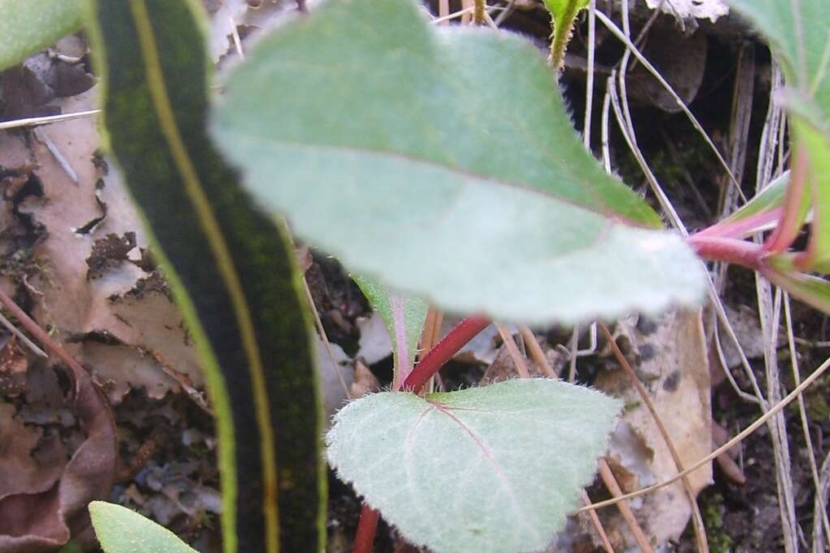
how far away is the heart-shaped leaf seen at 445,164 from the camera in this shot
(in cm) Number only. 11.2
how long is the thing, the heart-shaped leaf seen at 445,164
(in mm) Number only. 39
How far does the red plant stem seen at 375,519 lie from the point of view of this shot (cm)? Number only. 18.7
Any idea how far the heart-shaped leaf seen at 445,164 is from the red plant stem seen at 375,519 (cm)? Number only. 8.3
